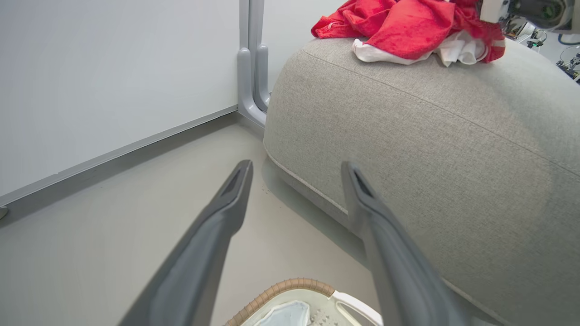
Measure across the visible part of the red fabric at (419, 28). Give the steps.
Actual span ≈ 28.0 cm
Edge pixels: (315, 25), (501, 31)
Apparent span = √((501 − 315)² + (31 − 25)²) = 186 px
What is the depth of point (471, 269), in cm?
29.3
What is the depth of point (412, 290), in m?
0.063
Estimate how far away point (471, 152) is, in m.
0.252
